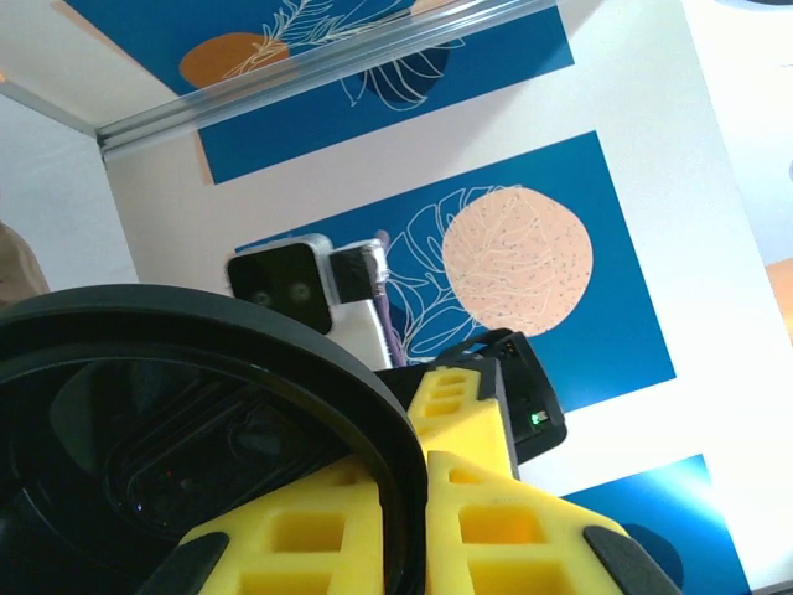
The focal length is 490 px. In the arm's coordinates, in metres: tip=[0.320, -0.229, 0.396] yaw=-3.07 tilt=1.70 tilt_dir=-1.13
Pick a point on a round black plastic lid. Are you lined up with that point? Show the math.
Round black plastic lid: pixel (186, 434)
Spot straight below the gripper: (136, 572)
Error right in the picture ≈ -0.025 m (measured parallel to the ground, though from here the point appears right of the landing spot)
Error up in the picture ≈ -0.009 m (measured parallel to the ground, though from here the point appears above the landing spot)
Picture right, in the arm's axes = (cos(yaw), sin(yaw)) = (cos(-3.07), sin(-3.07)) = (-0.997, -0.072)
Picture up, in the arm's axes = (-sin(yaw), cos(yaw)) = (0.072, -0.997)
Move = error right × picture right + error up × picture up = -0.025 × (-0.997, -0.072) + (-0.009) × (0.072, -0.997) = (0.024, 0.011) m
New position = tip + move = (0.320, -0.229) + (0.024, 0.011) = (0.344, -0.218) m
Length of the move = √(0.024² + 0.011²) = 0.026 m
Lined up (within 0.02 m)? 0.026 ≥ 0.02, so no
